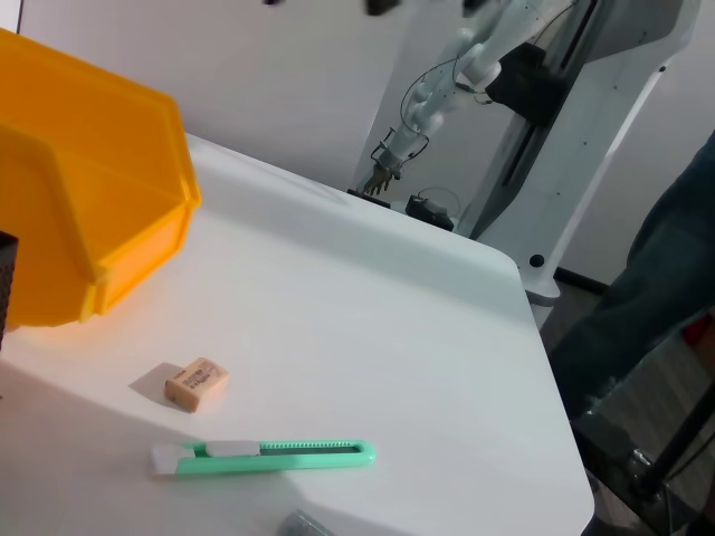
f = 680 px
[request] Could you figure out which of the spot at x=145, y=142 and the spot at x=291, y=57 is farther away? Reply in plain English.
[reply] the spot at x=291, y=57
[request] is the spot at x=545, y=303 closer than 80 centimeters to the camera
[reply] No.
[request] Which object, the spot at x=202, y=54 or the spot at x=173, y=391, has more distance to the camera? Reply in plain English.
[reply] The spot at x=202, y=54, it's more distant.
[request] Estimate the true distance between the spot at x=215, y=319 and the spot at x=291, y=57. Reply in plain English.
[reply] 40.2 centimeters
